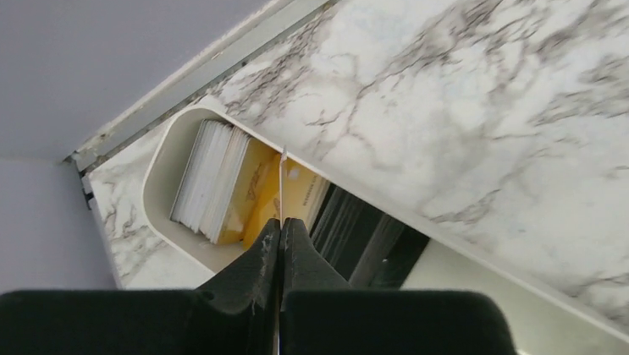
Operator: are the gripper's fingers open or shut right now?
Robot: they look closed
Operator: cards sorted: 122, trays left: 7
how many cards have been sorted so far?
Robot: 122 cards have been sorted so far.
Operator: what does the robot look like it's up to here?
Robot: it seems to be reaching into a white tray to handle the cards in it.
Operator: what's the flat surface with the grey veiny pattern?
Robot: a white marble-look surface
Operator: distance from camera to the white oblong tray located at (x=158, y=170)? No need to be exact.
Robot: Approximately 27 centimetres
